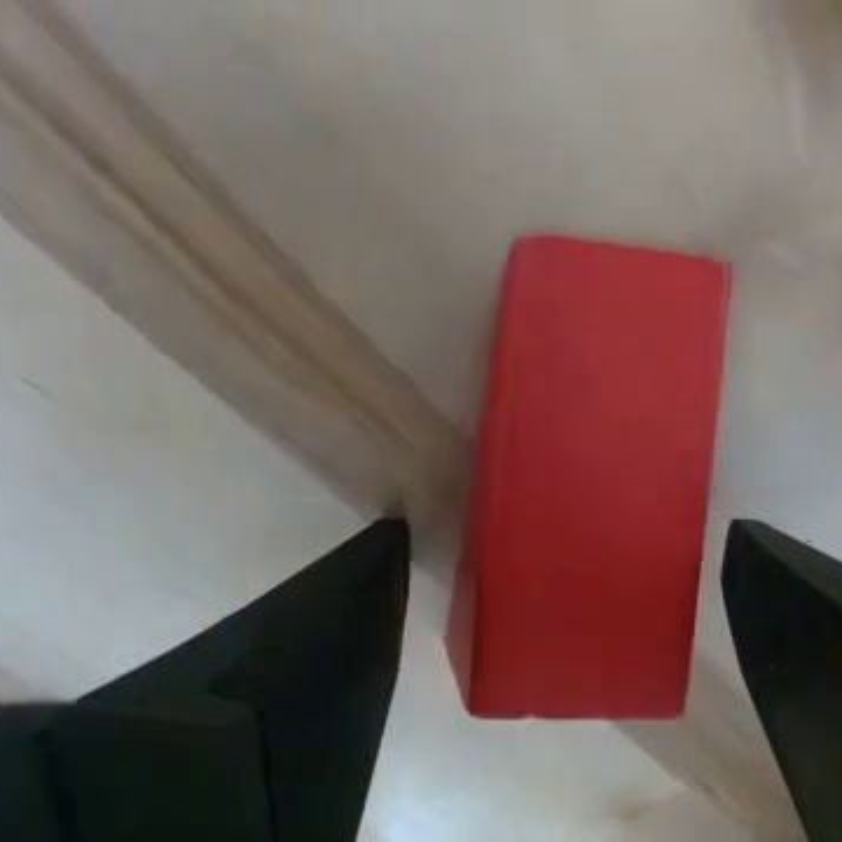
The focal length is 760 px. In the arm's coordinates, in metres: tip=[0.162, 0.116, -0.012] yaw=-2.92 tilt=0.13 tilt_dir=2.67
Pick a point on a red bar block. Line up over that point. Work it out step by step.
Red bar block: pixel (588, 468)
Going straight down, the gripper lands at: (573, 554)
Offset right in the image ≈ 0.000 m
Offset up in the image ≈ 0.017 m
Image right, in the arm's axes = (cos(yaw), sin(yaw)) = (cos(-2.92), sin(-2.92)) = (-0.976, -0.220)
Image up, in the arm's axes = (-sin(yaw), cos(yaw)) = (0.220, -0.976)
Move = offset right × image right + offset up × image up = 0.000 × (-0.976, -0.220) + 0.017 × (0.220, -0.976) = (0.004, -0.017) m
Goal = tip + move = (0.162, 0.116) + (0.004, -0.017) = (0.166, 0.099) m
Distance to move = √(0.004² + (-0.017)²) = 0.017 m
Lined up to begin with (within 0.02 m)? 0.017 < 0.02, so yes
